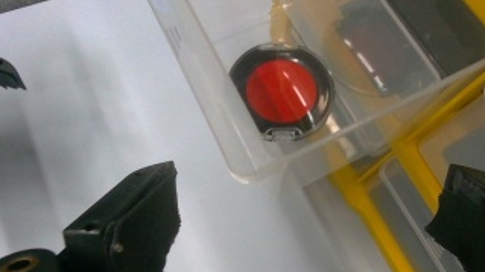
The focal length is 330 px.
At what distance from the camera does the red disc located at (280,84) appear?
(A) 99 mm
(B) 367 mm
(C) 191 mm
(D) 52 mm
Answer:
(C)
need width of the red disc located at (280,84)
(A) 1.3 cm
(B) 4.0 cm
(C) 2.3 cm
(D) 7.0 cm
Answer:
(B)
